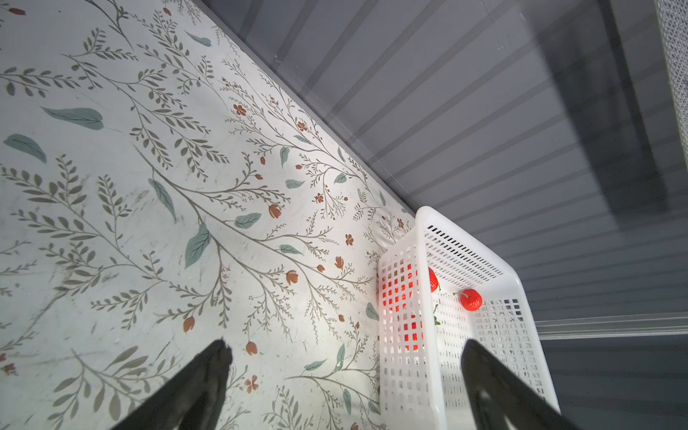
Right or left: which way to slide the gripper toward the basket seen at (420, 260)?
A. left
B. right
B
Is the basket seen at (420, 260) still farther away than 8 centimeters along the line the tool tip is pointing?
A. Yes
B. No
A
